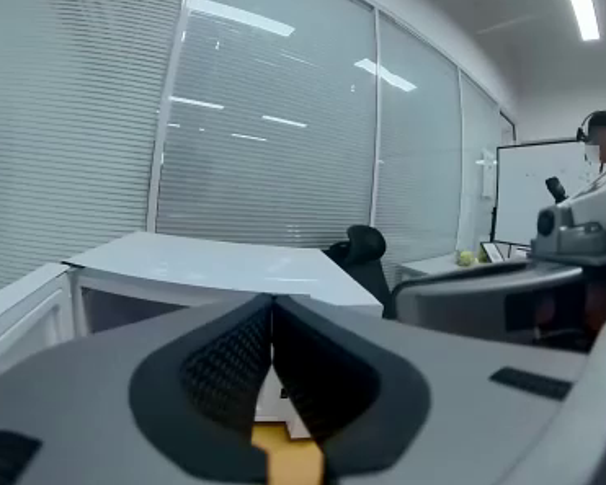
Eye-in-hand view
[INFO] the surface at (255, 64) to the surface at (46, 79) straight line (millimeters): 840
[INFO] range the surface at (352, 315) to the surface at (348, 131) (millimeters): 1240
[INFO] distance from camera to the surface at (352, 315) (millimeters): 102
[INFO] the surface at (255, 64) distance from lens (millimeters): 846
